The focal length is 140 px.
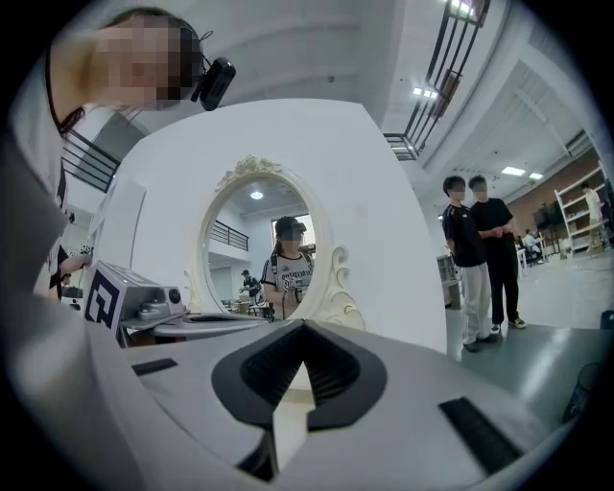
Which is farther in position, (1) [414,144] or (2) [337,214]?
(1) [414,144]

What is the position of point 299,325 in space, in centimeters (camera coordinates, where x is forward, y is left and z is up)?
(9.6, 0.7, -5.8)

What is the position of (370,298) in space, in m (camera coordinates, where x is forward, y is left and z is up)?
(0.391, -0.181, -0.158)

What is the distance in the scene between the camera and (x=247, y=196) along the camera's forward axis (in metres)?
0.530

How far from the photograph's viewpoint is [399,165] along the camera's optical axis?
0.474 meters

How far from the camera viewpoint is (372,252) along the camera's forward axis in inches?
16.48

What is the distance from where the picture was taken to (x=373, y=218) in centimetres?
44.1

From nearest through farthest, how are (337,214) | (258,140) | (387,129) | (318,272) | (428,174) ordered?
1. (318,272)
2. (337,214)
3. (258,140)
4. (428,174)
5. (387,129)

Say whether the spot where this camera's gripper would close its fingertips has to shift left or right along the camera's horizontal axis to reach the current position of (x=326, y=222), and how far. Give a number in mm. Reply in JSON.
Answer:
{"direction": "right", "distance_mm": 60}

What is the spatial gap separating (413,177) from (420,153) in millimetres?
423

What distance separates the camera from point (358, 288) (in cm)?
40.0

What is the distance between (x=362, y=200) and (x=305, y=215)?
195mm

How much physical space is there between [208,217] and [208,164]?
281mm

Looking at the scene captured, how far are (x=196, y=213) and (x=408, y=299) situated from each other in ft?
2.738

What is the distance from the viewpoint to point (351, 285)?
40.3 centimetres

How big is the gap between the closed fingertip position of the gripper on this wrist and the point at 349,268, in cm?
33.3

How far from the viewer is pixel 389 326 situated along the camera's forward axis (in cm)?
36.5

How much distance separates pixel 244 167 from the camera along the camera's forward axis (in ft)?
1.615

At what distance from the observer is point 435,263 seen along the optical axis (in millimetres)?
387

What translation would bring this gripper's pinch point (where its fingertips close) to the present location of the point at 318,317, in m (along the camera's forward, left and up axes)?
(0.269, -0.032, -0.149)

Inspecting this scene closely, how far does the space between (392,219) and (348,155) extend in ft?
0.960

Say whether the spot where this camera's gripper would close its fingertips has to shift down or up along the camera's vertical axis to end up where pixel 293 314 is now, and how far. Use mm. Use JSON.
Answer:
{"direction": "down", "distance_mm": 140}

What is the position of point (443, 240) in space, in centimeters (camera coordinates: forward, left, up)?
(272.2, -321.5, 11.2)

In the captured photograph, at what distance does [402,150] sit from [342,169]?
2785 millimetres

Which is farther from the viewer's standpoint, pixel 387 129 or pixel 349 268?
pixel 387 129

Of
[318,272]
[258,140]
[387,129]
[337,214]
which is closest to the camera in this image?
[318,272]

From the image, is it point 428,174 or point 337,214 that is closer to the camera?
point 337,214
